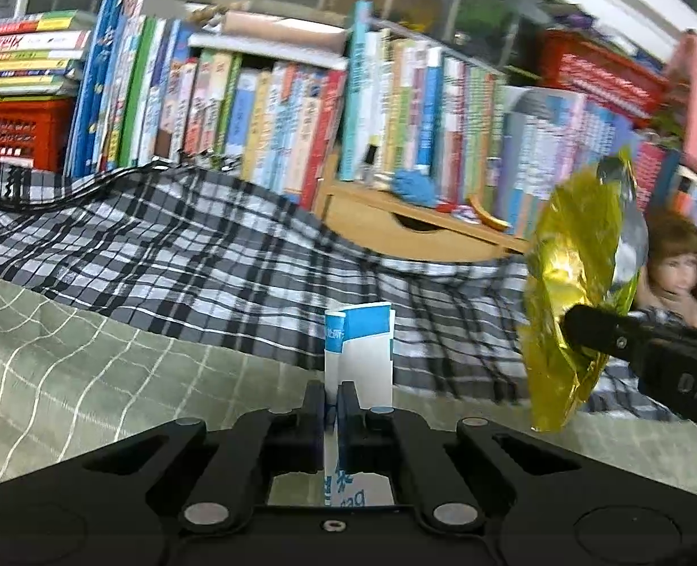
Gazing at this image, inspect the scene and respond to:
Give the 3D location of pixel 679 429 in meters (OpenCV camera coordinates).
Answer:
(0.384, 0.166, 0.357)

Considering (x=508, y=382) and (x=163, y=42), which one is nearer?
(x=508, y=382)

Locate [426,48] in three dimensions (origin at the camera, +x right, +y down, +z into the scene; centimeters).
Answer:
(10.6, -31.4, 50.1)

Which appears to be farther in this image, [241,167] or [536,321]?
[241,167]

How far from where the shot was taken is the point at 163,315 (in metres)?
0.33

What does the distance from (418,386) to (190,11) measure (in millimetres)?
568

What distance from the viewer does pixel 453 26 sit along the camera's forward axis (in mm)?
677

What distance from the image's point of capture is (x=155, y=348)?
0.29m

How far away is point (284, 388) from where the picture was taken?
0.985ft

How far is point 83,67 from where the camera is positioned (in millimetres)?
422

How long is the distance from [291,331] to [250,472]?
29.8cm

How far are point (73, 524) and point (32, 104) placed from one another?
1.888ft

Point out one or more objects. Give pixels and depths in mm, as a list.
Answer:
- yellow wrapper (578, 294): 191 mm

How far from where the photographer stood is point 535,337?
8.61 inches

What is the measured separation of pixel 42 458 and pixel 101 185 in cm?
38.6

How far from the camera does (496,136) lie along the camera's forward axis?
553 mm

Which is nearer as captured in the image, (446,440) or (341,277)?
(446,440)

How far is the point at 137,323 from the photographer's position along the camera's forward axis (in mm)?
311
